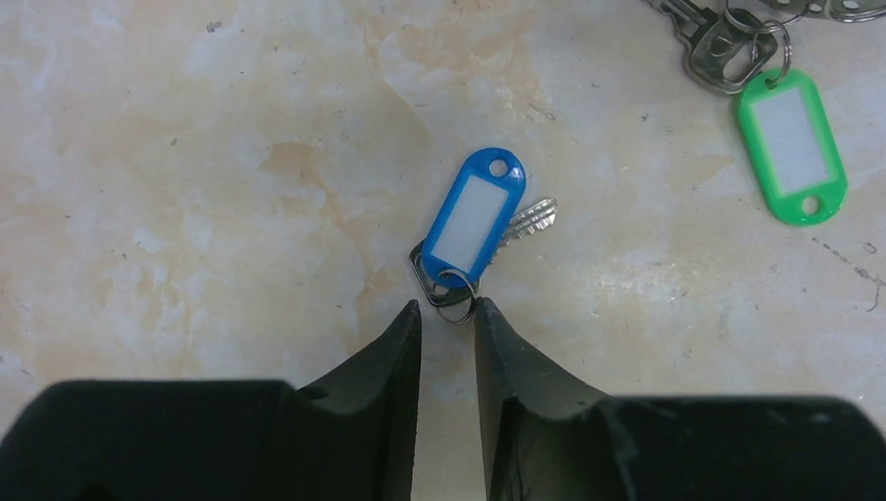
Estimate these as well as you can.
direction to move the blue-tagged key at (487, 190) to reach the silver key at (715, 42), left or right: right
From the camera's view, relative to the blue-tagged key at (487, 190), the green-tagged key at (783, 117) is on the right.
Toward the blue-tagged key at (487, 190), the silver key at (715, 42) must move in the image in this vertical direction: down.
